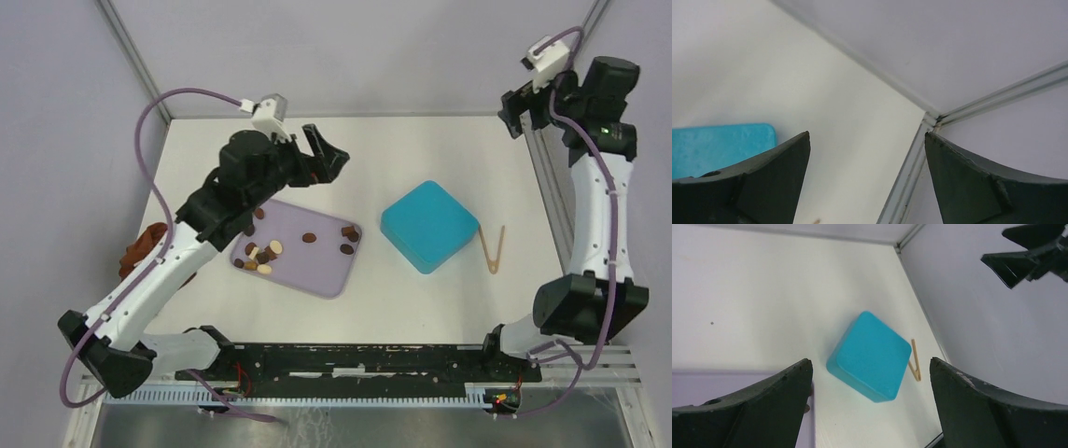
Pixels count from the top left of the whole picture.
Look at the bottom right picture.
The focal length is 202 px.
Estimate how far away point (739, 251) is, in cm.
48.2
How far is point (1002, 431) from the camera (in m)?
0.07
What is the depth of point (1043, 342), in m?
0.60
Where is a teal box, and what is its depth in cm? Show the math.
Position in the image: (870, 357)
Opposite edges: (842, 337), (903, 377)
Apparent span = √((903 − 842)² + (377 − 337)²) = 73 px
Physical span ≈ 18.9 cm
Distance = focal length × physical span ÷ apparent span = 202 × 18.9 ÷ 73 = 52.3 cm
